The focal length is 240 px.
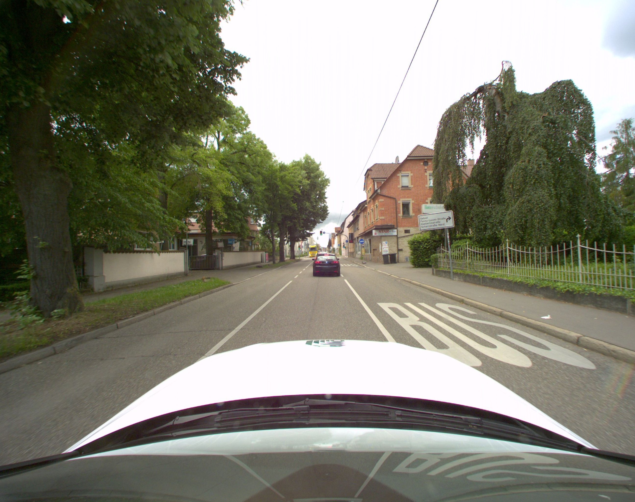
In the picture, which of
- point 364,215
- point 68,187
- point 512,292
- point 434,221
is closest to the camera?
point 68,187

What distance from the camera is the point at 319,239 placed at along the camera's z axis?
71.8 m

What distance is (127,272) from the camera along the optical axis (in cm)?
1178

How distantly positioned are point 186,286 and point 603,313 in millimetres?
12516

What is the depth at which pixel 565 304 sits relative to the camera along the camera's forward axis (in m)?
5.79

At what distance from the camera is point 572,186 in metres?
10.3

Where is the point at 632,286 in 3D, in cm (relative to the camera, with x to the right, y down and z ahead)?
(684, 80, 524)

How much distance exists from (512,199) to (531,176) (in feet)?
3.27

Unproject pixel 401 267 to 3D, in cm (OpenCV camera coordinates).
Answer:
(654, 144, 1950)

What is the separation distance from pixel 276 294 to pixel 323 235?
47.1 m

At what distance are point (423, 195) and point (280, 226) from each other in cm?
1863

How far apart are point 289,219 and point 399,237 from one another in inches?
613

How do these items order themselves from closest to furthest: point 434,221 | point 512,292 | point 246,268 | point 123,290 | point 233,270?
point 512,292 → point 123,290 → point 434,221 → point 233,270 → point 246,268

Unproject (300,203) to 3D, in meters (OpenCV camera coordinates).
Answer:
(-3.03, -6.54, 34.12)

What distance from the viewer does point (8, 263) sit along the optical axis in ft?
32.3

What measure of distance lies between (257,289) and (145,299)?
4032 millimetres

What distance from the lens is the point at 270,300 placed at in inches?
300

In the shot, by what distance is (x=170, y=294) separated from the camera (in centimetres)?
805

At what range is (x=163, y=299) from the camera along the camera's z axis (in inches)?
293

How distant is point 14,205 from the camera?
25.8ft

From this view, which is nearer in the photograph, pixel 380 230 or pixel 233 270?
pixel 233 270

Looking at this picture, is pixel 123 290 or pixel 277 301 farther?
pixel 123 290

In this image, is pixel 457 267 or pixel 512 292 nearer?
pixel 512 292
